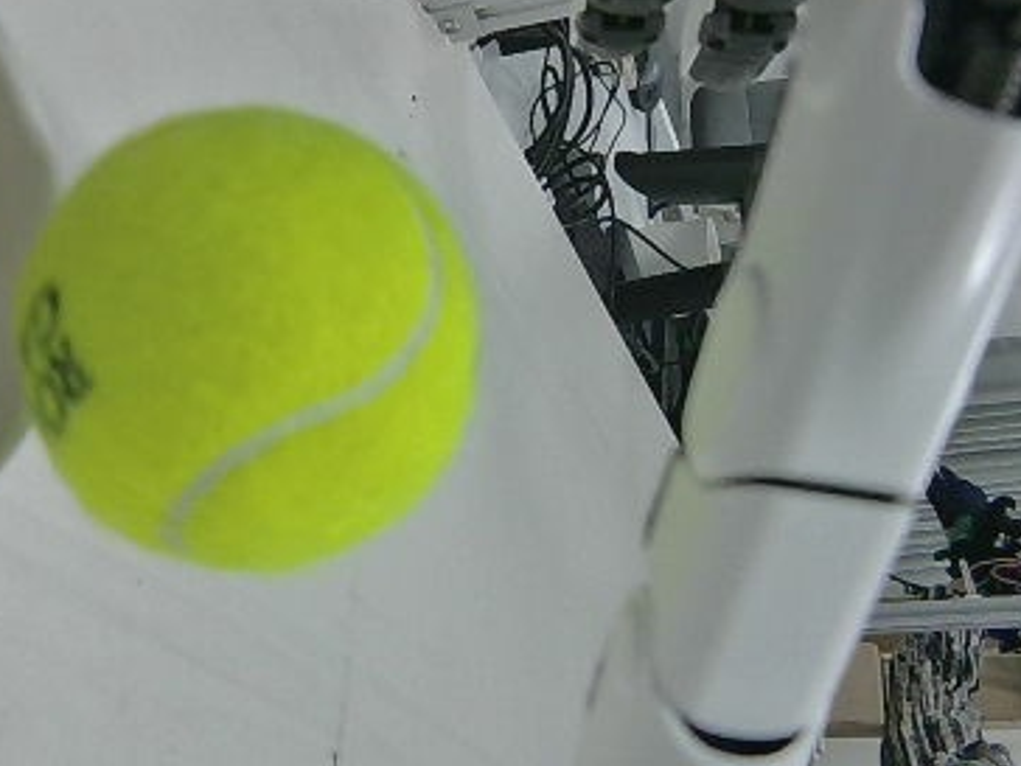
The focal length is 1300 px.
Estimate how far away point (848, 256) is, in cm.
8.4
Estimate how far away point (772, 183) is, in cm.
8.8
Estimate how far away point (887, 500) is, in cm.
9.1
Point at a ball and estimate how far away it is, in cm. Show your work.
Location: (251, 296)
Edges: (246, 110), (246, 568)
Apparent size = 568 − 110 = 458 px
Physical size ≈ 5.8 cm
Depth = focal length × physical size ÷ apparent size = 1300 × 5.8 ÷ 458 = 16.5 cm
